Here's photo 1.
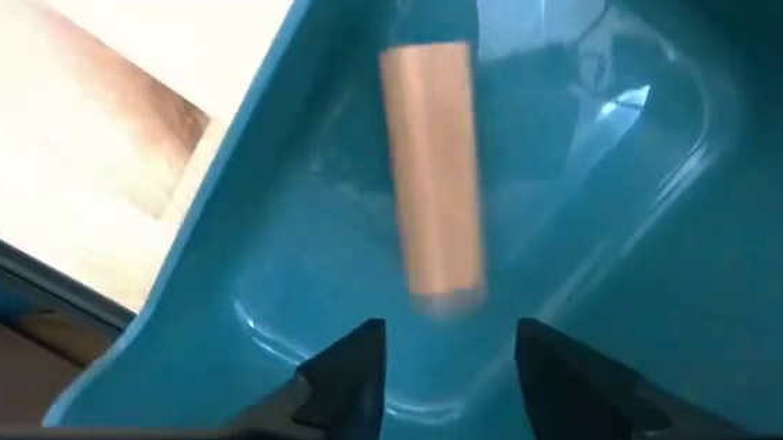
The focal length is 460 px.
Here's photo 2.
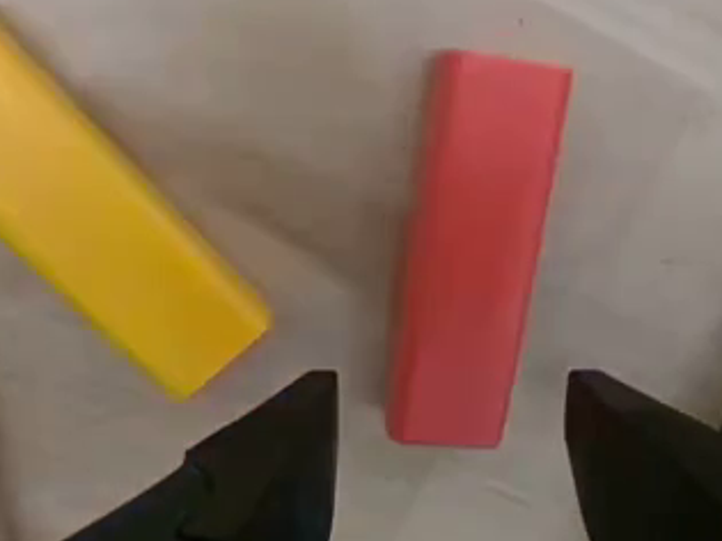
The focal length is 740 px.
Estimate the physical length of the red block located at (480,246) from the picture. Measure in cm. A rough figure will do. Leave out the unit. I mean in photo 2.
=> 8
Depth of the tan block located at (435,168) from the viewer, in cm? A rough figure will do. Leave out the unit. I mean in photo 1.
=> 13
